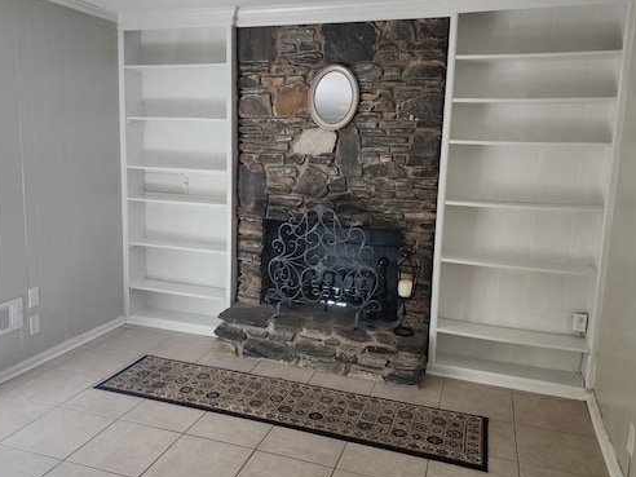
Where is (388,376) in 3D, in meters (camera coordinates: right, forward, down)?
(0.44, 3.46, 0.87)

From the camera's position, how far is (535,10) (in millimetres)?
3382

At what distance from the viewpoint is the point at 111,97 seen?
13.0ft

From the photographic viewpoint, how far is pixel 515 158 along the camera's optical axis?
11.6ft

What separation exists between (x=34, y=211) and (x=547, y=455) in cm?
325

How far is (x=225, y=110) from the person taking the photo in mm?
4053

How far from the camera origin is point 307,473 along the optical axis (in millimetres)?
2533

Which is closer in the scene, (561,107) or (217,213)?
(561,107)

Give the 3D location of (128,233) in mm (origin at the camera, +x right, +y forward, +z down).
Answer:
(-1502, 4226, -41)

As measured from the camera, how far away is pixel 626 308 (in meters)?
2.61

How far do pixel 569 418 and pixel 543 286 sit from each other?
83 cm

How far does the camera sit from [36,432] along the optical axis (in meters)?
2.74

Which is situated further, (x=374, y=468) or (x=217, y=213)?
(x=217, y=213)

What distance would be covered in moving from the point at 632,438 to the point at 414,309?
1.58 metres

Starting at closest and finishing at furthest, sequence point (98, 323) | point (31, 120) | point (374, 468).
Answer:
1. point (374, 468)
2. point (31, 120)
3. point (98, 323)

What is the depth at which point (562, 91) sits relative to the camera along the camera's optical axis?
11.1 ft

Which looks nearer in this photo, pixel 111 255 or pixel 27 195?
pixel 27 195

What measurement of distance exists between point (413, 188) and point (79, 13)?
8.34ft

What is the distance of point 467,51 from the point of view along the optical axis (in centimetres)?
348

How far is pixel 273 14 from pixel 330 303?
2055 millimetres

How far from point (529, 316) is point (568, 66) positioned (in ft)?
5.23

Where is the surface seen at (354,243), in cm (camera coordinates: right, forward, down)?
(25, 374, 3)

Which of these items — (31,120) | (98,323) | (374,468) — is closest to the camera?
(374,468)
